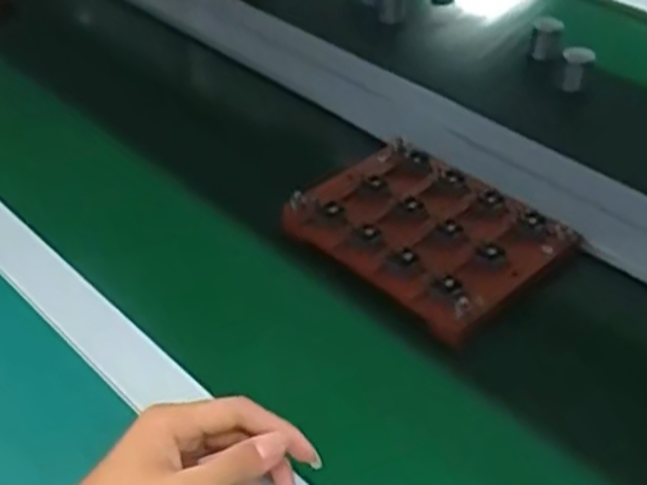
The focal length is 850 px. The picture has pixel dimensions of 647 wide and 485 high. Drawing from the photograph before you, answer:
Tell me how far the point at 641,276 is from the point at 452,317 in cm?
17.9

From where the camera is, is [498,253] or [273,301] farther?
[273,301]

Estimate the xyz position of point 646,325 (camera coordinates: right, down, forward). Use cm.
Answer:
(26.5, 6.8, 69.8)

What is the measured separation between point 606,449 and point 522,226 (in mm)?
245

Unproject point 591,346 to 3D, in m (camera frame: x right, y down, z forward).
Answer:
(0.222, 0.087, 0.706)

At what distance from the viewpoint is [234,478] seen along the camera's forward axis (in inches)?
17.32

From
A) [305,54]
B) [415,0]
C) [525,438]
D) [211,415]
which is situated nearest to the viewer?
[211,415]

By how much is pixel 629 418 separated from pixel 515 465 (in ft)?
0.36

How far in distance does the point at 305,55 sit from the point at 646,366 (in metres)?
0.45

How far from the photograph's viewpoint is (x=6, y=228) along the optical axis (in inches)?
27.10

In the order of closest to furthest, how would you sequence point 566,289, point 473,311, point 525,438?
point 473,311 < point 566,289 < point 525,438

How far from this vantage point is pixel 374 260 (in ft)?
2.10

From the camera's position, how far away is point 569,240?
25.34 inches

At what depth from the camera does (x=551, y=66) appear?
2.856 ft

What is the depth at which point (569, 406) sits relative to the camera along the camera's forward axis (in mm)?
734

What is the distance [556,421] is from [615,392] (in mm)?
57

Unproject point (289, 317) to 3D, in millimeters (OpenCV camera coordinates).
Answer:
(-41, 91, 1023)

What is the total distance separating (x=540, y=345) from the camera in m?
0.70

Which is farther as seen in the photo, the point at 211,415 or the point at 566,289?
the point at 566,289

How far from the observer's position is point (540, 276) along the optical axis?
24.99 inches

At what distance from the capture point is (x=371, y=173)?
70.5 centimetres

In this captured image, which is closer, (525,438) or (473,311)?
(473,311)

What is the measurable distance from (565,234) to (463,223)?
77mm
